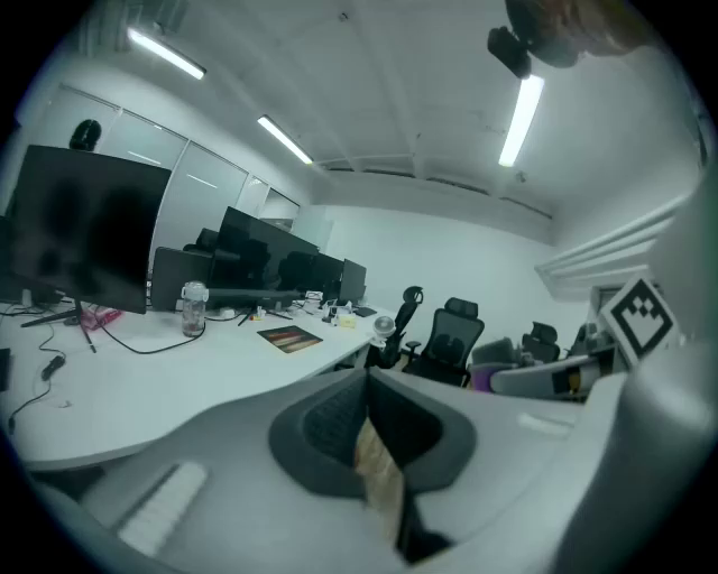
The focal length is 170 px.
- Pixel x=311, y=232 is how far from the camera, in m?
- Roughly 3.809 m from the viewpoint.
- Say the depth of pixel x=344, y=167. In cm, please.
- About 395.9 cm from the camera.
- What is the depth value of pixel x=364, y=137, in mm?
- Depth: 2557 mm.
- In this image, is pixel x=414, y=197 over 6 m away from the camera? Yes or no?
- No
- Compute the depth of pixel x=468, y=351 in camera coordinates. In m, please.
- 1.478 m, roughly.
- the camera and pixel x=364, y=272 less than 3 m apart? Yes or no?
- Yes
